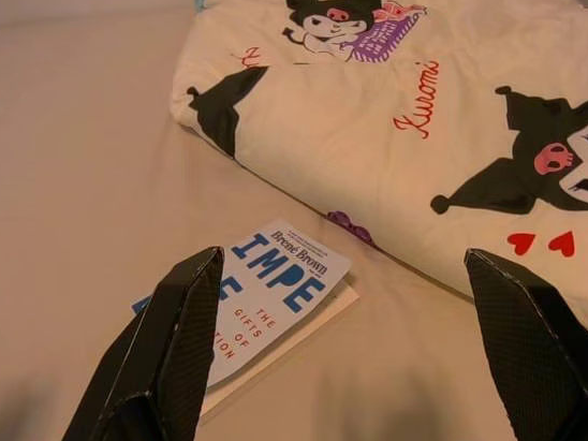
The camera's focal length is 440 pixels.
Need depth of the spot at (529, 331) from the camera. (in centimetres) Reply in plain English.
The camera is separated from the spot at (529, 331) by 8.3 cm.
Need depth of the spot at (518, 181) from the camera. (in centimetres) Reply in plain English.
The camera is separated from the spot at (518, 181) by 40.8 cm.
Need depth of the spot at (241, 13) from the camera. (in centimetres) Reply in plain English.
The camera is separated from the spot at (241, 13) by 72.0 cm.
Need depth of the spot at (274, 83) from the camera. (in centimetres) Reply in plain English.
The camera is separated from the spot at (274, 83) by 52.0 cm.
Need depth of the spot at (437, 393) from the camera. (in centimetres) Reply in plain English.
The camera is separated from the spot at (437, 393) by 39.0 cm.
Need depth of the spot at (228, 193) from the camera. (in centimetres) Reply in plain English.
The camera is separated from the spot at (228, 193) by 54.9 cm.
